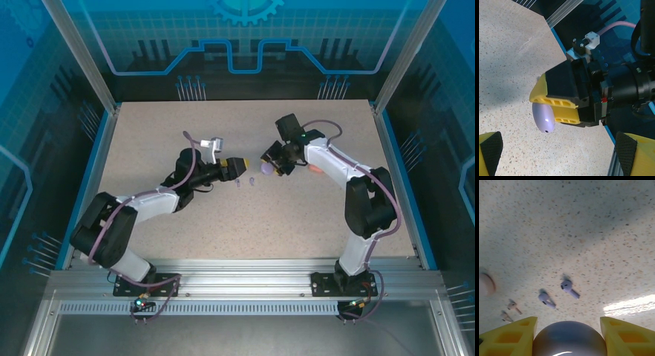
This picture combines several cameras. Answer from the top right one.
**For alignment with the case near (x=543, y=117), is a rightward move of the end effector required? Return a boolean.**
False

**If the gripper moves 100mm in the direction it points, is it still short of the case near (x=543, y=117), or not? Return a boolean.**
False

